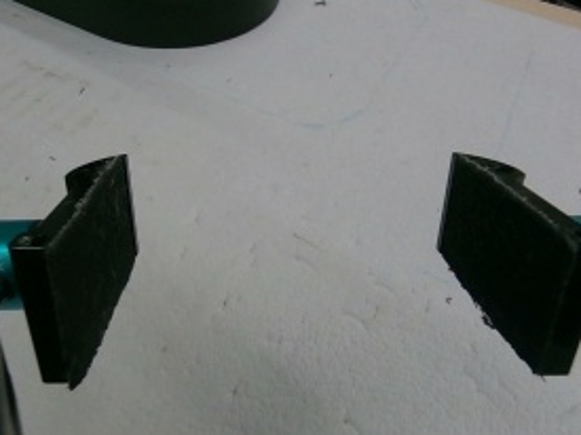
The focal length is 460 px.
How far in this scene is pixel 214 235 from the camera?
19.2 cm

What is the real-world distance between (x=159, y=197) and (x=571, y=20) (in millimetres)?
320

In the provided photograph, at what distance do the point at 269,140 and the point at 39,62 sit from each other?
14.7 cm

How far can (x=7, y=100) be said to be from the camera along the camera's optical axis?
9.10 inches

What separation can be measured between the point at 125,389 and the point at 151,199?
0.272 ft

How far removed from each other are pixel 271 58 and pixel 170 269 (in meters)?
0.156

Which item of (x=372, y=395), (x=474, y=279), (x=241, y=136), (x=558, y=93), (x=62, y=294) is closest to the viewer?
(x=62, y=294)

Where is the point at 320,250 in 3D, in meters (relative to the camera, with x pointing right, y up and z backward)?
(0.012, -0.014, -0.193)

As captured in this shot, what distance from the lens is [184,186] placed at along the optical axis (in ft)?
0.679

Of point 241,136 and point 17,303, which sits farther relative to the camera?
point 241,136

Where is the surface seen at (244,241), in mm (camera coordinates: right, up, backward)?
(-20, -10, -192)

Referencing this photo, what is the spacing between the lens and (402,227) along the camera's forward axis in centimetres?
20.5

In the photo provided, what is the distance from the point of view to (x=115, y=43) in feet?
0.893

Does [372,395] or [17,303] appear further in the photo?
[372,395]

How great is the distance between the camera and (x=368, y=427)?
5.98 inches

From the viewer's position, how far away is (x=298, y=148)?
9.04 inches

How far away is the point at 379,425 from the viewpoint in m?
0.153

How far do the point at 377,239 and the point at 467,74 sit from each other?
0.144 m

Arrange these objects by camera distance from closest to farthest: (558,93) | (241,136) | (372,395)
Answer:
(372,395) → (241,136) → (558,93)

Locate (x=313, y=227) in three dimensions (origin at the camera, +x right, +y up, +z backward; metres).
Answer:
(0.010, -0.004, -0.200)

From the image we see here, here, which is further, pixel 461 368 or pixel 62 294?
pixel 461 368

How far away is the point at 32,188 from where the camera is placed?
0.647 feet
